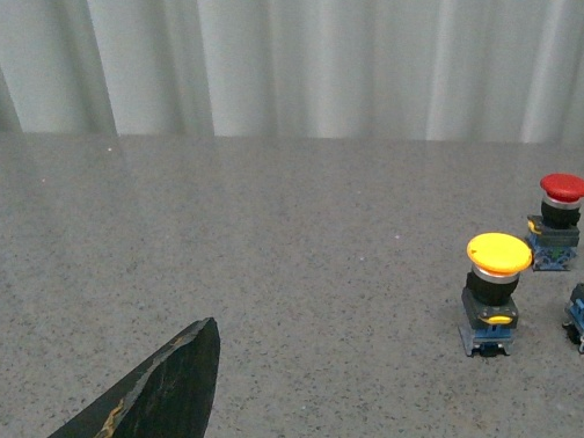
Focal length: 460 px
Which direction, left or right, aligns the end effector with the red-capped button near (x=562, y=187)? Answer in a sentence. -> The side of the gripper that the red-capped button near (x=562, y=187) is on is the right.
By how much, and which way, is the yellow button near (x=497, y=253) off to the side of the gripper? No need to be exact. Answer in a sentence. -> The TCP must translate sideways to align with the yellow button near (x=497, y=253), by 7 centimeters to the right.
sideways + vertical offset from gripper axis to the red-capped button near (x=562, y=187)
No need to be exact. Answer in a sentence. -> The in-plane displacement from the gripper axis to the red-capped button near (x=562, y=187) amounts to 15 centimeters to the right and 8 centimeters down.
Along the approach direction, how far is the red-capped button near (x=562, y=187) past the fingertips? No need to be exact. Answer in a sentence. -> In the gripper's forward direction, the gap from the tips to the red-capped button near (x=562, y=187) measures 25 centimeters.
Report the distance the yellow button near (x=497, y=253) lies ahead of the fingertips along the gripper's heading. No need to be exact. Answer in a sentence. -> Projected onto the approach axis, the distance from the fingertips to the yellow button near (x=497, y=253) comes to 15 centimeters.
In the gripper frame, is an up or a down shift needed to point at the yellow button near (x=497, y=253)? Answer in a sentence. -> In the gripper frame, the vertical direction toward the yellow button near (x=497, y=253) is down.
